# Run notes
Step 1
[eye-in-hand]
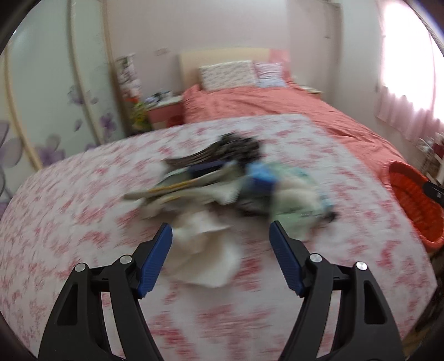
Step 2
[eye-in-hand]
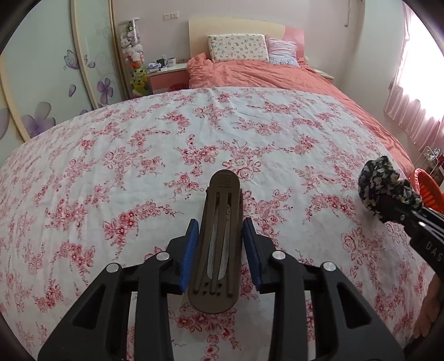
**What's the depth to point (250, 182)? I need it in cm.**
Looks like 16.2 cm.

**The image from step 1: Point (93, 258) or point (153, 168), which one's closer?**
Point (93, 258) is nearer the lens.

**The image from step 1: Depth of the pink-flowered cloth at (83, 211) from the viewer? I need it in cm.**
Approximately 23.1 cm.

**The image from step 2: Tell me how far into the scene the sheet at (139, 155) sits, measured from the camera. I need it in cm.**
I'd say 18.6 cm.

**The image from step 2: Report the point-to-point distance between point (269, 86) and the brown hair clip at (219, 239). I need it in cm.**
Approximately 122.3 cm.

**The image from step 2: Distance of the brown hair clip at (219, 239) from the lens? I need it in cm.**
It's 10.4 cm away.

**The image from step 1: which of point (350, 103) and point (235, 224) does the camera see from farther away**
Point (350, 103) sits farther back.

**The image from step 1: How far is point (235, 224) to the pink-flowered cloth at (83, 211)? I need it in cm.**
I get 26.7 cm.

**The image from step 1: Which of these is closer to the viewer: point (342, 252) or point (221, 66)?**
Point (342, 252) is nearer the lens.

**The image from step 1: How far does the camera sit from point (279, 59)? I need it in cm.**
Roughly 183.3 cm.

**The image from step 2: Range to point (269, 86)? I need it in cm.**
It's 104.3 cm away.

